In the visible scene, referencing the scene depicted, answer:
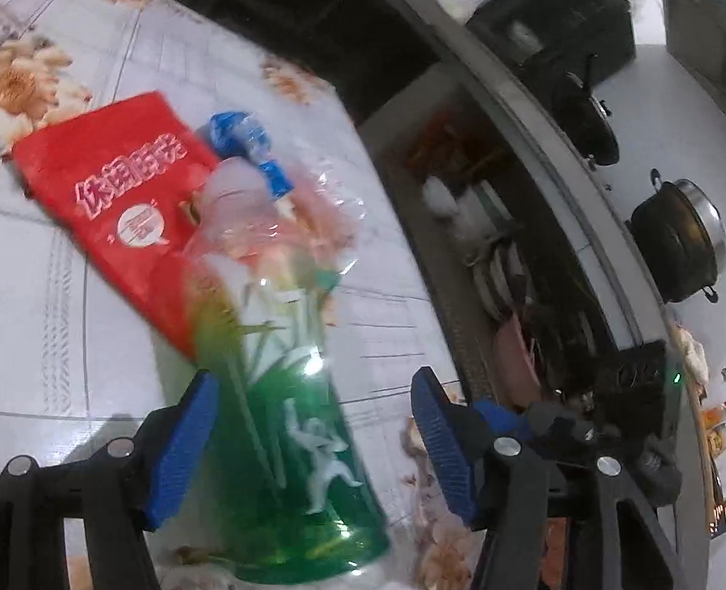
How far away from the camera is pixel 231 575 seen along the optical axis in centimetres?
13.3

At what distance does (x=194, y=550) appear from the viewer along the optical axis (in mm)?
127

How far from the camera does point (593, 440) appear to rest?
0.530 feet

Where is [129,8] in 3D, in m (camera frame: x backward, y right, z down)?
(-0.259, -0.250, -0.325)

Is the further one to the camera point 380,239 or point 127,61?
point 380,239

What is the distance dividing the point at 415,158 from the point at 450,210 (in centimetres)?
19.1

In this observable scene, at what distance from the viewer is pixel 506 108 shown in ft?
2.474

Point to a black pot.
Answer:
[678,236]

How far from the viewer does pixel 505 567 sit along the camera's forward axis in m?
0.046

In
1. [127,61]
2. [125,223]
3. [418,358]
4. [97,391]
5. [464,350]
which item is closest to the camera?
[97,391]

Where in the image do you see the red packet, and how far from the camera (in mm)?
[128,195], 173 mm

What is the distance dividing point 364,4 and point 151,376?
1.381 m

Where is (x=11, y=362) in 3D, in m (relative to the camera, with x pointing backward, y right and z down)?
(-0.099, -0.142, 0.030)

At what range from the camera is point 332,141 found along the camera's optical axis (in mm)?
466

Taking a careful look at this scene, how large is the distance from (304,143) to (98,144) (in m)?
0.263

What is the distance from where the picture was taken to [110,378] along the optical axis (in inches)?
5.39

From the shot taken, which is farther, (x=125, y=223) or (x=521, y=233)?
(x=521, y=233)

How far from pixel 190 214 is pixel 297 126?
263mm

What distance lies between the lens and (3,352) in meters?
0.097
